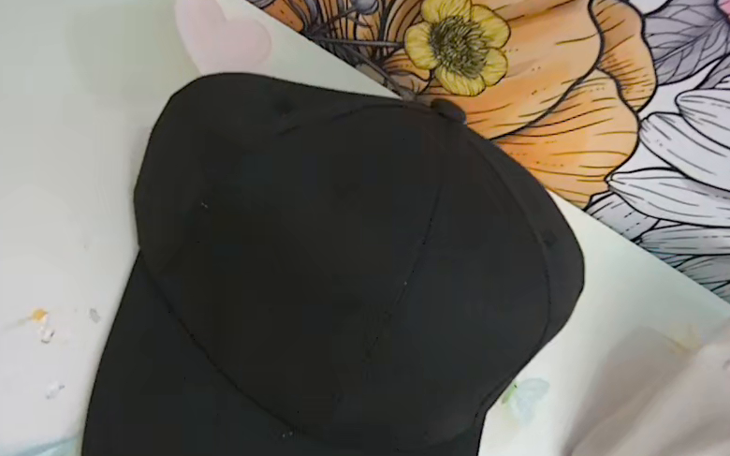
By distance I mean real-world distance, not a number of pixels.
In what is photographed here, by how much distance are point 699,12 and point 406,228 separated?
0.173 meters

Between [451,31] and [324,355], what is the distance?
0.183 meters

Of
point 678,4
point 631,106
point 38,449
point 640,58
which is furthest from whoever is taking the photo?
point 631,106

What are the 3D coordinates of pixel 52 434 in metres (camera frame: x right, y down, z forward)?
(-0.120, 0.074, 0.229)

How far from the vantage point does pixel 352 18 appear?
349 mm

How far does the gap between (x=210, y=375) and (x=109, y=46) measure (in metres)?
0.156

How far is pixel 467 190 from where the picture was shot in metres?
0.247

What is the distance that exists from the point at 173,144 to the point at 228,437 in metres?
0.113

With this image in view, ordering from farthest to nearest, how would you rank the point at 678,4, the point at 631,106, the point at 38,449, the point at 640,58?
1. the point at 631,106
2. the point at 640,58
3. the point at 678,4
4. the point at 38,449

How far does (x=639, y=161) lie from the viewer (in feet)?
1.241

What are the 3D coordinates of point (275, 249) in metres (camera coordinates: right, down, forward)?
(-0.033, 0.008, 0.229)

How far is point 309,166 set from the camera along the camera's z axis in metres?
0.237

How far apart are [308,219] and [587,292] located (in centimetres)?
21.7

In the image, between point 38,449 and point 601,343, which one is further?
point 601,343

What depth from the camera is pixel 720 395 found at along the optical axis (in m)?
0.296

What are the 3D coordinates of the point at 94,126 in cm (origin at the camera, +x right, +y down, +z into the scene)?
(-12.2, -4.1, 28.6)

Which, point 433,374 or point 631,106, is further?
point 631,106

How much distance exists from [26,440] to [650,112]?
33.1 centimetres

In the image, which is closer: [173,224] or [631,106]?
[173,224]

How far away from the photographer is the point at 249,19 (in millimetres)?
342

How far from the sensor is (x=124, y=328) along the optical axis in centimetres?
25.3

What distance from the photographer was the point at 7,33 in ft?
0.937

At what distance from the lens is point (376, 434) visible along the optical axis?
256 millimetres
